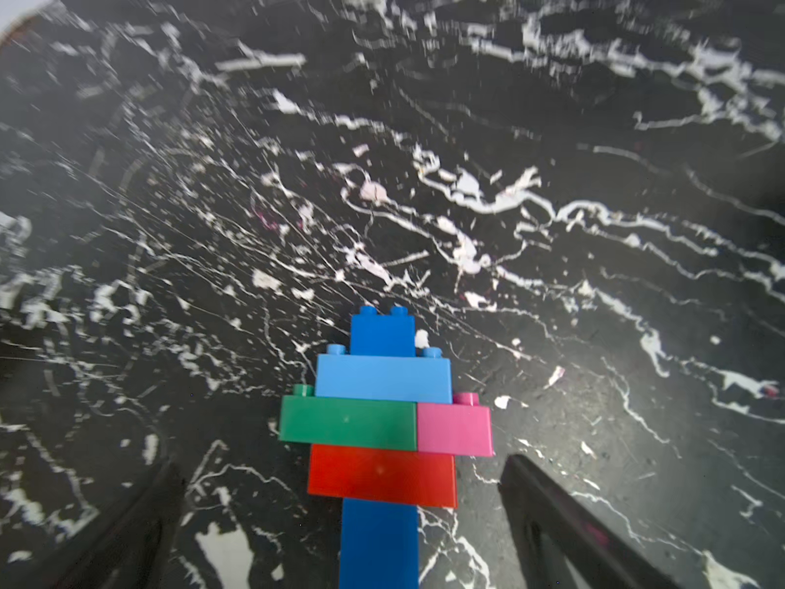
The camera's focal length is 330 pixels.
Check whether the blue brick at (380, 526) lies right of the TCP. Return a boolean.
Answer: True
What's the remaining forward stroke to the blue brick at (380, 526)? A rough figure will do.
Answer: 2 cm
